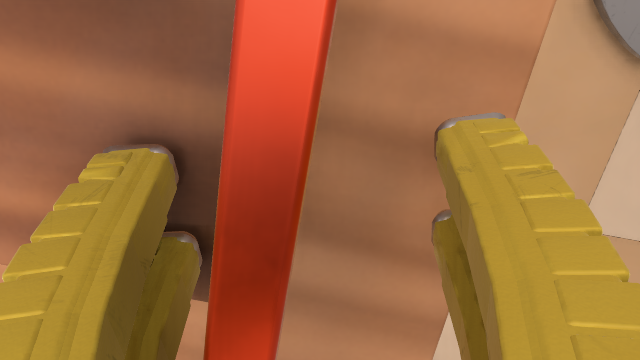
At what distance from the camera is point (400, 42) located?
0.589 feet

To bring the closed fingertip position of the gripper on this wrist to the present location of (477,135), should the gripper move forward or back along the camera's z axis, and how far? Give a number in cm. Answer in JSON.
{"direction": "back", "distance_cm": 2.1}

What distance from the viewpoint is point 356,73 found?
7.29 inches

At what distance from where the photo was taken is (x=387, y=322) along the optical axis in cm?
23.1

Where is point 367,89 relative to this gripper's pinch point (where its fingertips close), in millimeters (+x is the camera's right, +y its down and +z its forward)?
(21, -41, 41)

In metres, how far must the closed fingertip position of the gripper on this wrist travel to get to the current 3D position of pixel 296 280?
0.087

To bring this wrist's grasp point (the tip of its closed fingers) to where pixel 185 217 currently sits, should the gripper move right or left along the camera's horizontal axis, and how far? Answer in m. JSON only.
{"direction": "left", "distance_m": 0.039}

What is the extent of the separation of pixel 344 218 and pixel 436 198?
0.125ft

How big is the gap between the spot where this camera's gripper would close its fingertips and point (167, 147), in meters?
0.045

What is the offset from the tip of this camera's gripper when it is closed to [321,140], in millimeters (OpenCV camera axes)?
(4, -23, 50)

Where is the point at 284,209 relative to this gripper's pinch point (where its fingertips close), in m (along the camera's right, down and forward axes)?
(-0.004, -0.002, -0.052)

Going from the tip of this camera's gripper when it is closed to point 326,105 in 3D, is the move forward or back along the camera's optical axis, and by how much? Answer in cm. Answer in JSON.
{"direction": "forward", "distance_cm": 4.4}

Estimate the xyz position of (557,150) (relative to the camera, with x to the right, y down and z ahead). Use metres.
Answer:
(0.446, -0.055, 0.956)

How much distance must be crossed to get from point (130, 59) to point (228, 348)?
8.1 cm

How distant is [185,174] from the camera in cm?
15.1

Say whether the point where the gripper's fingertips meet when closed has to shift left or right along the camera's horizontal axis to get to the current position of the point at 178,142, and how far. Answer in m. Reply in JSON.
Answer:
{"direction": "left", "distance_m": 0.038}

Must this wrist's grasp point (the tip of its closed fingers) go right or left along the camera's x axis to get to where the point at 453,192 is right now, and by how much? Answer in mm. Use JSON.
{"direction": "right", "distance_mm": 34}

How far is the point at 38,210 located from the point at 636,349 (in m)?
0.161

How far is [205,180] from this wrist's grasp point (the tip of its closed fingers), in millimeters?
32

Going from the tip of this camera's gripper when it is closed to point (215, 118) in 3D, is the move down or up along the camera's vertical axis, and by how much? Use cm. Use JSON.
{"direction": "up", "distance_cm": 2.5}
